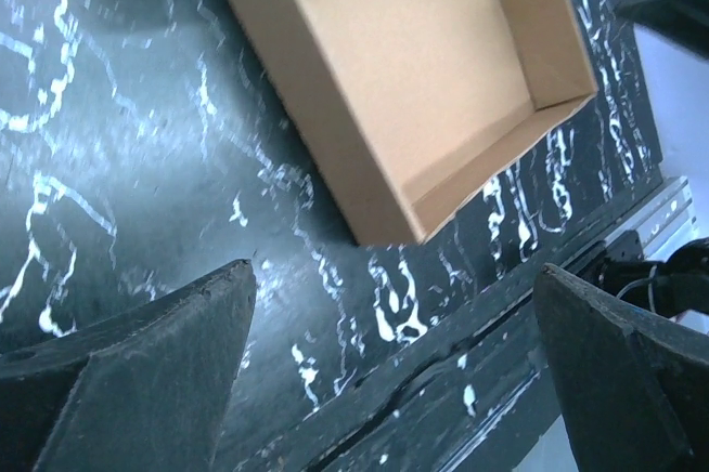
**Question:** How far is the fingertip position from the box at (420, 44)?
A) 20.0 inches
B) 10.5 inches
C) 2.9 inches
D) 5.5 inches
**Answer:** B) 10.5 inches

